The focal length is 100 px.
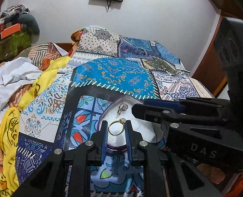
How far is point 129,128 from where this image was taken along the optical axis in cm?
10.4

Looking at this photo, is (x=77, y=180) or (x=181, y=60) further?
(x=181, y=60)

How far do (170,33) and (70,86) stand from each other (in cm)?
174.5

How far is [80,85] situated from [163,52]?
750mm

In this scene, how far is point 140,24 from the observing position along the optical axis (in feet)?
3.839

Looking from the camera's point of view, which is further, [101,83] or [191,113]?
[101,83]

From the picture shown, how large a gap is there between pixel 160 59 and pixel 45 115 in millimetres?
569

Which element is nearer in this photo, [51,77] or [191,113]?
[191,113]

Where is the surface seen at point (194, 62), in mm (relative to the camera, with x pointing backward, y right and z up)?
(-1767, 1597, 772)

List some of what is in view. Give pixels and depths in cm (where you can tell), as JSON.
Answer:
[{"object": "stone", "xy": [122, 107], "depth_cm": 17.3}, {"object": "gold ring", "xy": [116, 128]}, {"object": "patchwork bedspread", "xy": [116, 74], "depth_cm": 27.5}, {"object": "open jewelry box", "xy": [148, 130], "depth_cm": 15.6}]

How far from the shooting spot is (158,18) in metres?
1.106

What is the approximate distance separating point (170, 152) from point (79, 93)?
184 mm

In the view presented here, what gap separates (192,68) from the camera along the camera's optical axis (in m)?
1.898

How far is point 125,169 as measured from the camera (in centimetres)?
12.2

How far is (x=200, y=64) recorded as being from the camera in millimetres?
1660

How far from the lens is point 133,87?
0.263 meters

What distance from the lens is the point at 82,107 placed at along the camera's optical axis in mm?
174

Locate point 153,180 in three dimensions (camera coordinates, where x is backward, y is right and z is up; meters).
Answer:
(-0.044, 0.019, -0.047)
